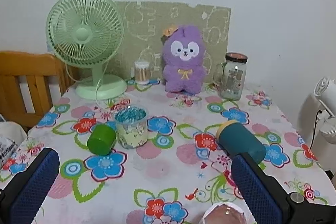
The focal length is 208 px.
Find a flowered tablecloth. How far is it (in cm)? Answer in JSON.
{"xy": [108, 192], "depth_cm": 32.5}
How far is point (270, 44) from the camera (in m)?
0.675
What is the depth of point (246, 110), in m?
0.570
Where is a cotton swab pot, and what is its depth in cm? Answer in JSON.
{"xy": [142, 71], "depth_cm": 71.7}
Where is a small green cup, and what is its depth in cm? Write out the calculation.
Position in the image: (102, 139)
Edge pixels: (90, 134), (114, 146)
Apparent span = sqrt((114 - 90)^2 + (146 - 134)^2) = 27 px
True span ≈ 5.3 cm
Distance = focal length * true span / apparent span = 208 * 5.3 / 27 = 40.8 cm
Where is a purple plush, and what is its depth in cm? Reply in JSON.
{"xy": [184, 59], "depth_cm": 63.5}
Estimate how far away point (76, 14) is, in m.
0.485
